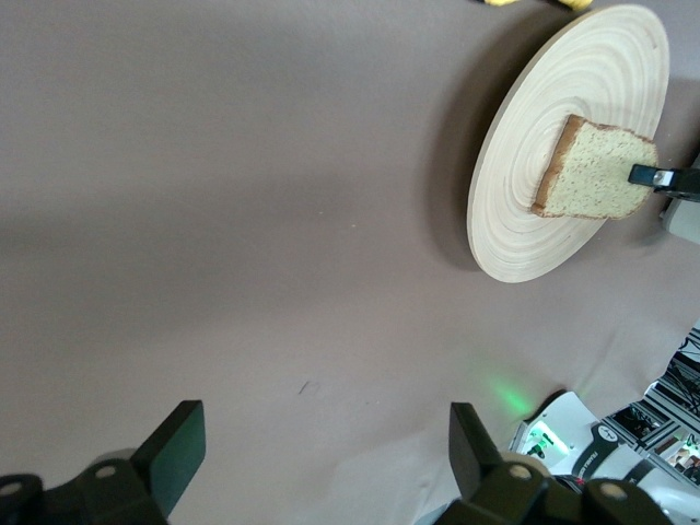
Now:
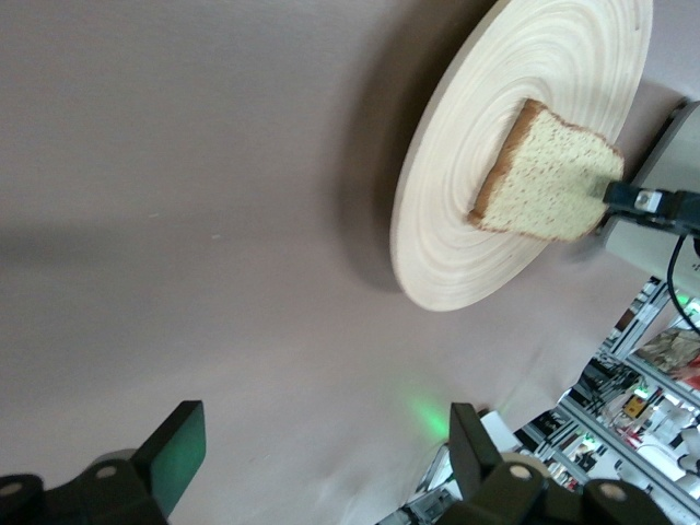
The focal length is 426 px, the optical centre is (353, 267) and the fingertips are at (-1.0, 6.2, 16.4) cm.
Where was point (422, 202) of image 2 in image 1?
[488, 200]
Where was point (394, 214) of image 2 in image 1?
[468, 210]
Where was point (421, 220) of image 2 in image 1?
[489, 213]
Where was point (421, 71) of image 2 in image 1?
[485, 102]
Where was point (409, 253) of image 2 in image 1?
[482, 238]
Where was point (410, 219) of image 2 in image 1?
[480, 213]
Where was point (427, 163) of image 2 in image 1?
[492, 170]
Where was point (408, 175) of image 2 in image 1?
[478, 180]
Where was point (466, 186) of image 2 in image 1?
[523, 184]
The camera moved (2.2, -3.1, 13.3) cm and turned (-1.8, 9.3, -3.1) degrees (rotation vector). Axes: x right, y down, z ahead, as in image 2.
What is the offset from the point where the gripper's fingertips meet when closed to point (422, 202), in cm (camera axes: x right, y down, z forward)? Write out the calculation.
Match in image 1: (488, 200)
Lens distortion: small
With the camera's turn undone = (488, 200) rotated by (1.8, -9.3, 3.1) degrees = (419, 194)
Disparity in y = 194 - 202 = -8 px, too small to triangulate
Estimated depth ≈ 32.4 cm
Right of the camera = (x - centre x) × depth / focal length = (422 - 353) × 32.4 / 426 = 5.2 cm
Down from the camera = (y - centre y) × depth / focal length = (202 - 267) × 32.4 / 426 = -4.9 cm
Offset = (right, down, depth) - fingertips = (5.2, -4.9, 32.4) - (-1.0, 6.2, 16.4) = (6.2, -11.1, 16.0) cm
Between the fingers? no
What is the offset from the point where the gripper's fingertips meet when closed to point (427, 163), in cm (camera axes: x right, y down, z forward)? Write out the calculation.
Match in image 1: (492, 170)
Lens distortion: small
With the camera's turn undone = (492, 170) rotated by (1.8, -9.3, 3.1) degrees = (425, 166)
Disparity in y = 166 - 163 = 3 px, too small to triangulate
Estimated depth ≈ 29.3 cm
Right of the camera = (x - centre x) × depth / focal length = (427 - 353) × 29.3 / 426 = 5.1 cm
Down from the camera = (y - centre y) × depth / focal length = (163 - 267) × 29.3 / 426 = -7.2 cm
Offset = (right, down, depth) - fingertips = (5.1, -7.2, 29.3) - (-1.0, 6.2, 16.4) = (6.1, -13.4, 12.9) cm
Between the fingers? no
